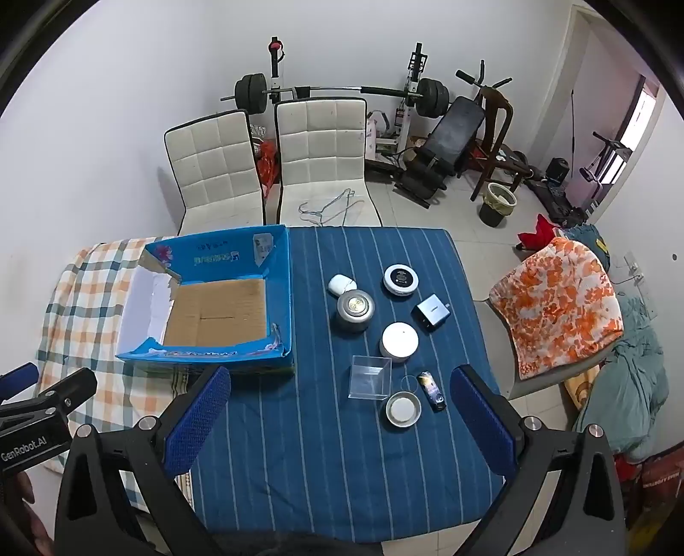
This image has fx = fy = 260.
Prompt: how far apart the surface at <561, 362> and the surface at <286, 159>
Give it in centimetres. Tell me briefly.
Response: Around 135.2 centimeters, point to point.

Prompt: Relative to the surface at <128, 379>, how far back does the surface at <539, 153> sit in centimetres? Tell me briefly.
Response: Around 158.1 centimeters deeper.

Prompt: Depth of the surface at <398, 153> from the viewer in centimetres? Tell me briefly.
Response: Depth: 202.1 centimeters.

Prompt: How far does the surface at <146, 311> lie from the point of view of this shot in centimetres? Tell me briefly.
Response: 46.2 centimeters or so.

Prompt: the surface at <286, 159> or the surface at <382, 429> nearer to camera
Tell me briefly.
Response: The surface at <382, 429> is closest.

